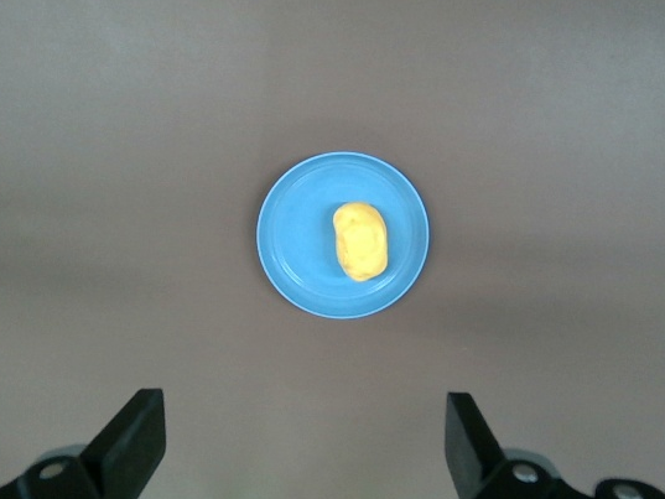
### Report the longest visible dimension of the potato. No need to be exact.
It comes to about 91 millimetres.

### How far apart are the plate at pixel (295, 233) and the potato at pixel (360, 232) in real space, point to point? No need to be exact.
It comes to 84 millimetres.

### Grasp planning: width of the potato? No need to be exact.
That'd be about 57 millimetres.

### Set the gripper width for the plate: how wide is it? No need to be exact.
Looks like 200 millimetres.

